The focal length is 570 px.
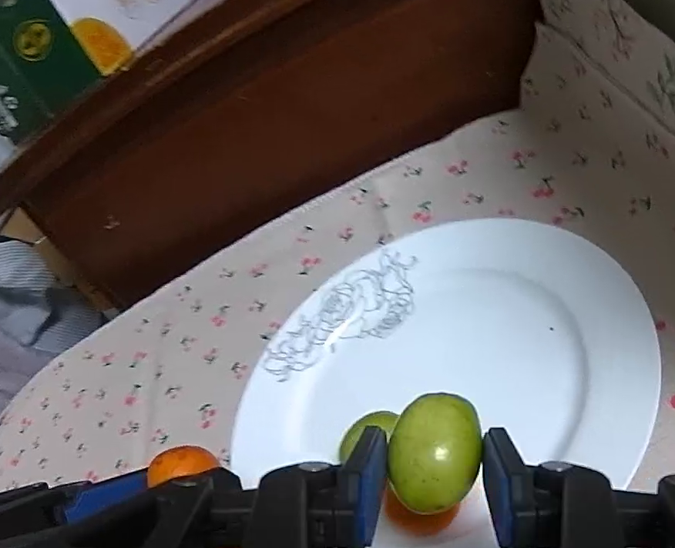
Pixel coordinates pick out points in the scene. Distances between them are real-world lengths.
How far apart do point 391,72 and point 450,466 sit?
30.3 centimetres

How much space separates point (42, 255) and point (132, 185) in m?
0.294

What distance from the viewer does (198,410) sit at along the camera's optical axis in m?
0.339

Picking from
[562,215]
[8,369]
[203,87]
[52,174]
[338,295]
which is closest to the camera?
[562,215]

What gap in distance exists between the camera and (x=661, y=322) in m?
0.217

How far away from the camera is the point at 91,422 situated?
1.307ft

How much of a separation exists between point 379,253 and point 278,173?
5.45 inches

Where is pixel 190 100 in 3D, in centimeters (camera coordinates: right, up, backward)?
(-10.6, 12.2, -38.5)

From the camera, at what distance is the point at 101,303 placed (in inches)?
27.36

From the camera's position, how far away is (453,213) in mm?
340

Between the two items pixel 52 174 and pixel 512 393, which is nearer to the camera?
pixel 512 393

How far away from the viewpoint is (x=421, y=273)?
12.01 inches

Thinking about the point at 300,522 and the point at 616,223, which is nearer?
the point at 300,522

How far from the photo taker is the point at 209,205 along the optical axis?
44.6 centimetres

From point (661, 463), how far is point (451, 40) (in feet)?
0.958

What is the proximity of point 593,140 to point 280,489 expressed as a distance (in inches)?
11.46

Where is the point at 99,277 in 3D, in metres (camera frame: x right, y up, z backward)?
(-0.219, -0.001, -0.495)

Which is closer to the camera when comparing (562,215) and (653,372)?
(653,372)

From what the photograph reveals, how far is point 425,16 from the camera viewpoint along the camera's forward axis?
0.345 metres

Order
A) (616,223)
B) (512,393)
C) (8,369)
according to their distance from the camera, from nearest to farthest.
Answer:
1. (512,393)
2. (616,223)
3. (8,369)

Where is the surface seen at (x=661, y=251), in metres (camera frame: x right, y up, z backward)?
(0.152, 0.013, -0.241)

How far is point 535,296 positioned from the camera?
257 millimetres

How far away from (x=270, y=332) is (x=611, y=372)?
0.211m
